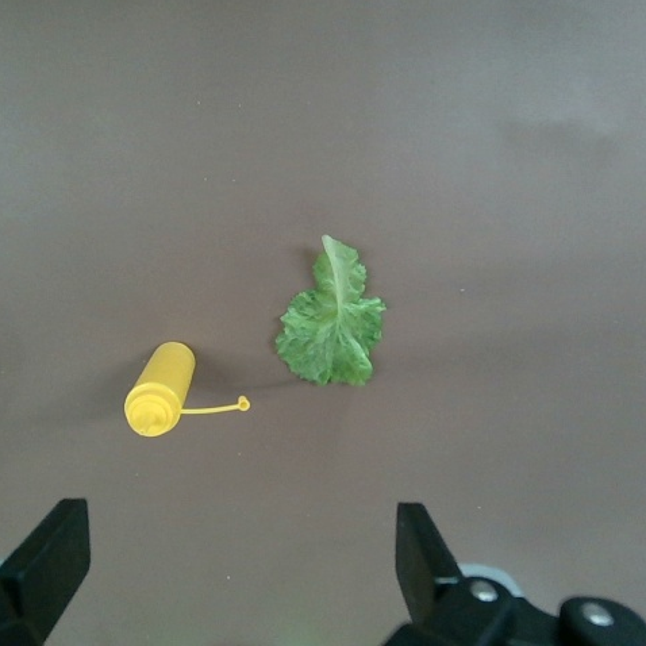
If the photo were rotated 180 degrees, would the leaf @ (330,331) be to the right or left of the yellow squeeze bottle @ (157,399)?
A: right
B: left
=> B
If we cropped this photo down to only its left half, would the yellow squeeze bottle @ (157,399) still be in it?
A: yes
B: no
=> A
